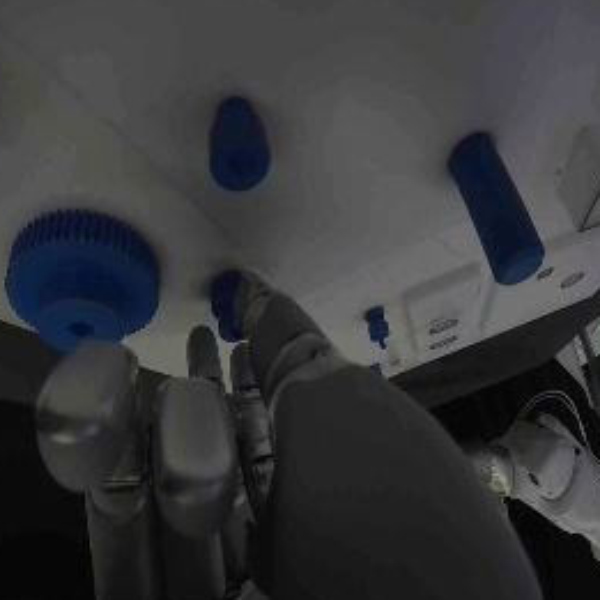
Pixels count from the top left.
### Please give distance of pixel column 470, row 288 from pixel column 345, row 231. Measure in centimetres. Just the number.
11.5

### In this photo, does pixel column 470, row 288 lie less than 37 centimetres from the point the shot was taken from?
yes

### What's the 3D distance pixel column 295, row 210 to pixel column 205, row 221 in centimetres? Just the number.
3.0

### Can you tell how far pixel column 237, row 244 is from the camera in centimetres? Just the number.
11.4

